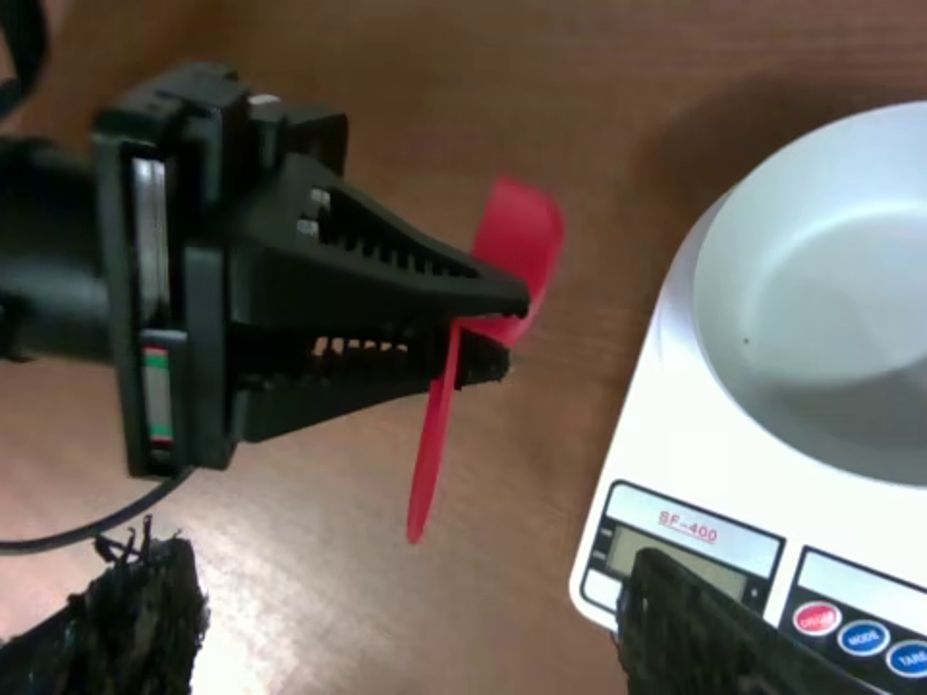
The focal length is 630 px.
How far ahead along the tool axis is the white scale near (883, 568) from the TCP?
~3.8 in

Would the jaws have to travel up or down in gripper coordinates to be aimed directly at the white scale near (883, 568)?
Down

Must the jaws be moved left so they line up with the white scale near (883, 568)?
No

